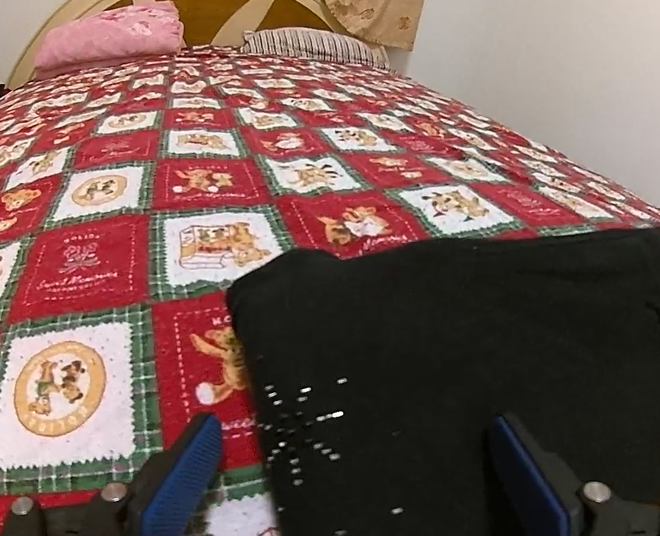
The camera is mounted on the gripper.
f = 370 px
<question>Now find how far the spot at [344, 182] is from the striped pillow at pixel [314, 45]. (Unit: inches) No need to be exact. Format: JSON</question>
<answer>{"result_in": 52}</answer>
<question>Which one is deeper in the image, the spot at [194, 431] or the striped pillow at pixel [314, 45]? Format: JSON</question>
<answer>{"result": "striped pillow at pixel [314, 45]"}</answer>
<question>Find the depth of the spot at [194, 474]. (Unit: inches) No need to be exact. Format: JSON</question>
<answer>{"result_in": 3}</answer>
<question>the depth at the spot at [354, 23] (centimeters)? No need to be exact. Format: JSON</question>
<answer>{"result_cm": 154}</answer>
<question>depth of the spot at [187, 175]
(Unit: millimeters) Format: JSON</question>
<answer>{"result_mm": 296}</answer>
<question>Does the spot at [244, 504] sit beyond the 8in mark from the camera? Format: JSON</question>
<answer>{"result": false}</answer>
